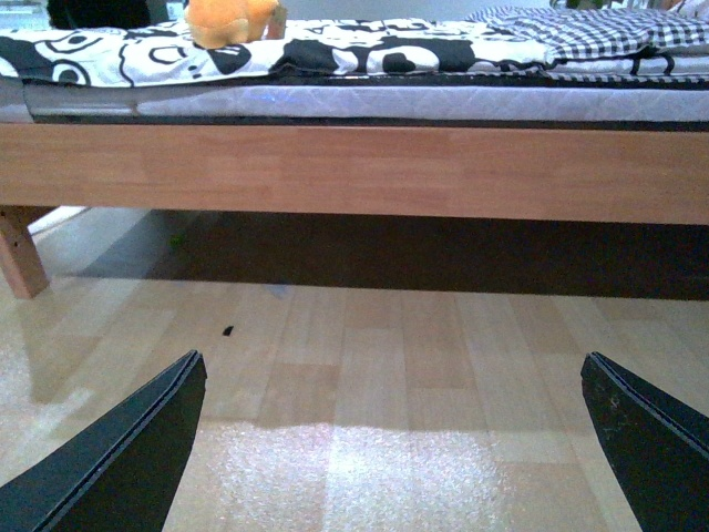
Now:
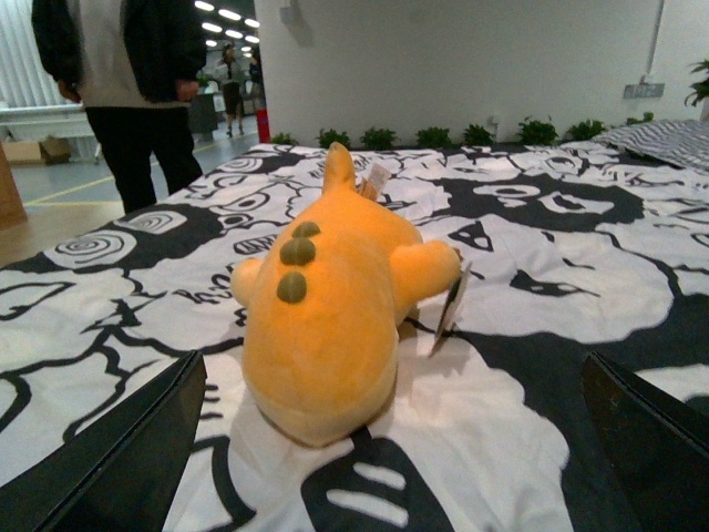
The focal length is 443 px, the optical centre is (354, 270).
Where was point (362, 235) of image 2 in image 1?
out of view
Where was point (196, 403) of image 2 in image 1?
on the gripper
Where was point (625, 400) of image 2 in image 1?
on the gripper
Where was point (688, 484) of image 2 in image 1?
on the gripper
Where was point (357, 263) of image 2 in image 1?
out of view
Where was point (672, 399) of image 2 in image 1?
on the gripper
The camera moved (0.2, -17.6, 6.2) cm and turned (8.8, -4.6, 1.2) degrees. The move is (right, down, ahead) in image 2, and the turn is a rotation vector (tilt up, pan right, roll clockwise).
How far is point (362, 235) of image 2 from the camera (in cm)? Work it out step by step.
Same point in image 1: out of view, so can't triangulate
Depth by eye ≈ 32.2 cm
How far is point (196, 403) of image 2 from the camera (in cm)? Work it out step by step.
Same point in image 1: it moves with the camera, so can't triangulate
Depth by eye ≈ 9.7 cm
